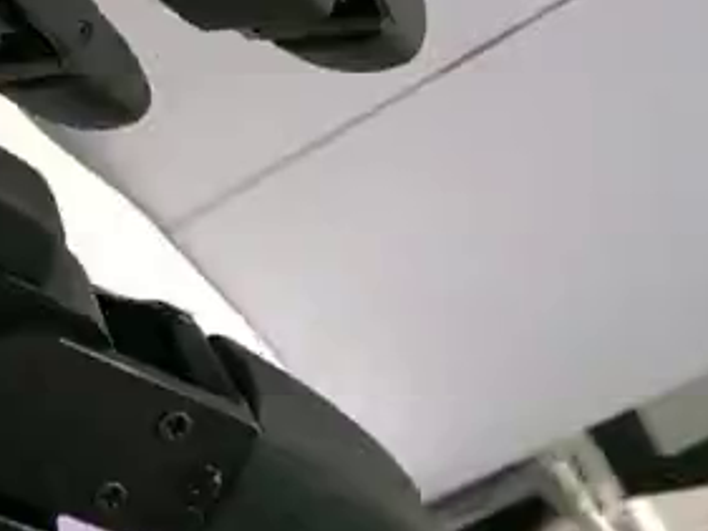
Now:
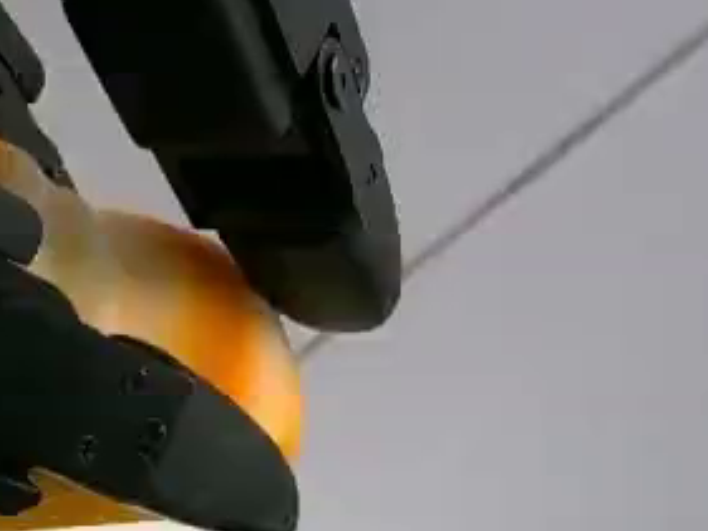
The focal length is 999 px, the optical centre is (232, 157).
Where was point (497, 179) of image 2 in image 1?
[456, 50]
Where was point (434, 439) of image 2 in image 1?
[378, 211]
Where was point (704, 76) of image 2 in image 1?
[609, 0]
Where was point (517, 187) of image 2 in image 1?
[468, 57]
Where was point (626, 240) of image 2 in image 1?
[531, 99]
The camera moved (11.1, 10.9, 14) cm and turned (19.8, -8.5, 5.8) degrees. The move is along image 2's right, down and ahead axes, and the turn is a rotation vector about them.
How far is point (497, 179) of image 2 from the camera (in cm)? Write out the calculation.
Same point in image 1: (456, 50)
Lens distortion: small
With the camera's turn undone = (456, 50) rotated by (-19.8, 8.5, -5.8) degrees = (631, 371)
Parallax in y = 371 - 179 = 192 px
Pixels from centre = 371 - 157 = 214 px
Depth = (focal length × move down - pixels from centre × move ahead) / parallax = (999 × 10.9 - 214 × 14) / 192 = (10889.1 - 2996) / 192 = 7893.1 / 192 = 41.1 cm
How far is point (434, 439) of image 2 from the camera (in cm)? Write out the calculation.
Same point in image 1: (378, 211)
Lens distortion: small
With the camera's turn undone = (378, 211) rotated by (-19.8, 8.5, -5.8) degrees = (578, 562)
Parallax in x = 578 - 434 = 144 px
Pixels from centre = 578 - 232 = 346 px
Depth = (focal length × move right - pixels from centre × move ahead) / parallax = (999 × 11.1 - 346 × 14) / 144 = (11088.9 - 4844) / 144 = 6244.9 / 144 = 43.4 cm
